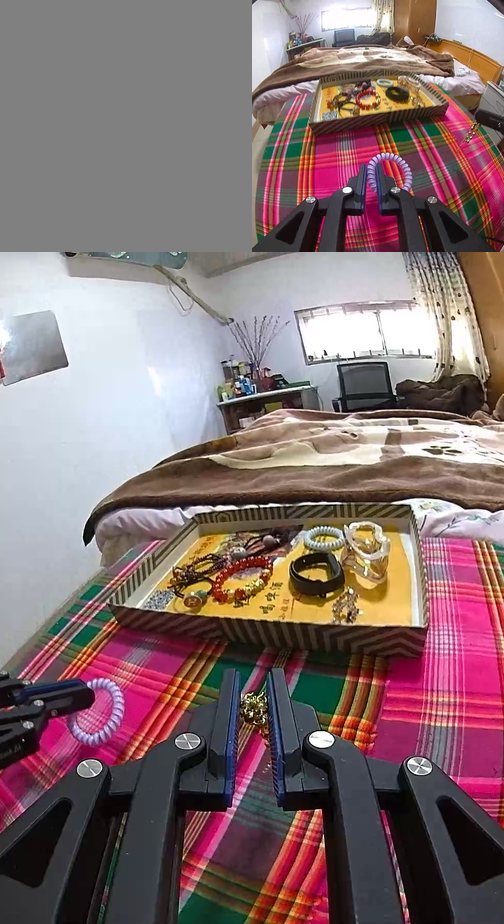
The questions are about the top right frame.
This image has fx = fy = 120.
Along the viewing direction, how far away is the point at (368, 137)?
21.7 cm
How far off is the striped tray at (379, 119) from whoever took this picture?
22.9 cm
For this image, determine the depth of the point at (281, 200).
11.1 cm
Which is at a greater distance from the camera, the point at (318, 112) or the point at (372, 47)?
The point at (372, 47)
